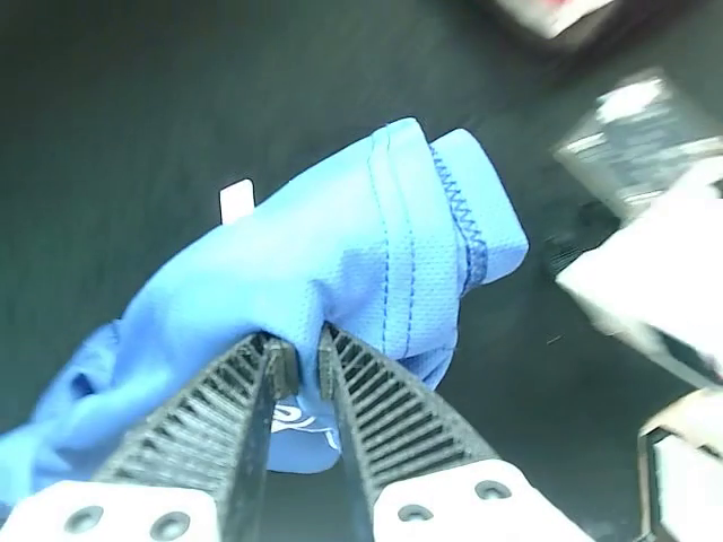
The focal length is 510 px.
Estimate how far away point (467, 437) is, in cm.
9.0
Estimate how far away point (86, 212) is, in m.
0.330
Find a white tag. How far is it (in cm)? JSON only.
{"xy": [237, 202], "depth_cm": 32.2}
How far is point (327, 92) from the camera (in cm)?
32.7
